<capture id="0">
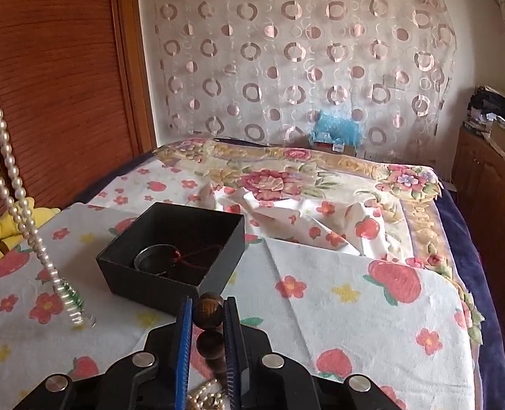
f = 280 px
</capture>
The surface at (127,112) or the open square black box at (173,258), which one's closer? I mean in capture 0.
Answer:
the open square black box at (173,258)
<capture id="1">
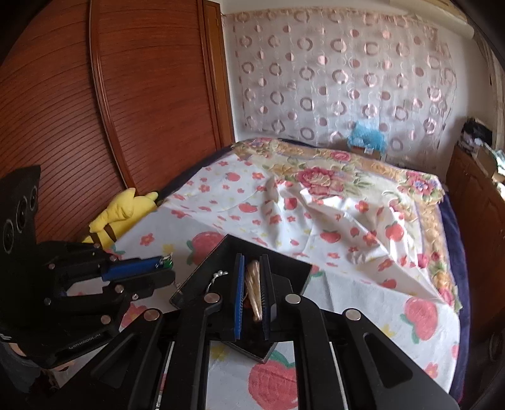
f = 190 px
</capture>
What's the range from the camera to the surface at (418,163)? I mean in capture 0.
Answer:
1.857 m
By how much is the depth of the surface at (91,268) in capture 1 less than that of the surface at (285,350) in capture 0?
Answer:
0.121 m
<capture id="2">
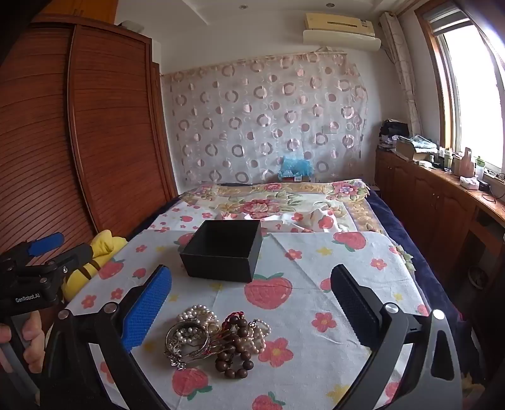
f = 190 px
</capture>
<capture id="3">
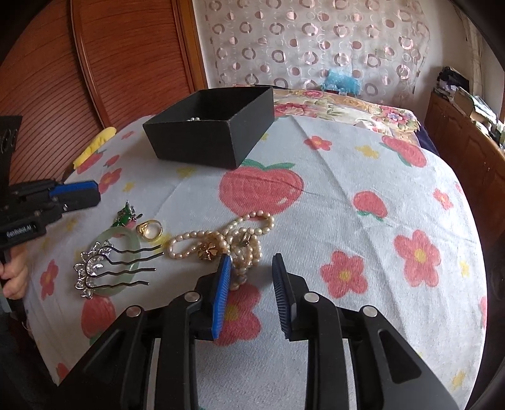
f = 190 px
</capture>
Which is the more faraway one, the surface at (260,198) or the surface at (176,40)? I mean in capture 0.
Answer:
the surface at (176,40)
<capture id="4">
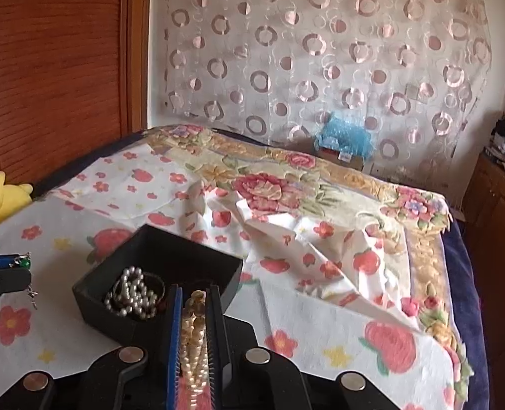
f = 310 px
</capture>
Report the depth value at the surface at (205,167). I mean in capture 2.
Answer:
2.275 m
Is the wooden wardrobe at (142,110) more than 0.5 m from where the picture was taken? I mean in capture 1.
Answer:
yes
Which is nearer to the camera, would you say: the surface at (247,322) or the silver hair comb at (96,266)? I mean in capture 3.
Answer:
the surface at (247,322)
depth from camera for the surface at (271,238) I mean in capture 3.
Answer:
0.143 m
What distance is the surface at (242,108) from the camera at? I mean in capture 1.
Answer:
1.997 m
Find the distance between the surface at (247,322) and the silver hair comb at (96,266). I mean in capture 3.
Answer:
0.143 m
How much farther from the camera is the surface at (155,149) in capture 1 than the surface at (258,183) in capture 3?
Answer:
0.678 m
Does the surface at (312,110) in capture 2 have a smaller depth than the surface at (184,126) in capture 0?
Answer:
yes
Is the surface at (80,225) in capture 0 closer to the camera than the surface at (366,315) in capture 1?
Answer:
no
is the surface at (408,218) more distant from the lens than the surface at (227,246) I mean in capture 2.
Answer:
yes
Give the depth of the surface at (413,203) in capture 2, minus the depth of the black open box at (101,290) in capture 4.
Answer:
0.905 m
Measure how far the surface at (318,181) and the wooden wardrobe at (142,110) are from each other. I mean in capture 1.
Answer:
0.953 m
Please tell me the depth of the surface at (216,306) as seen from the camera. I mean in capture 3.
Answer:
0.073 m
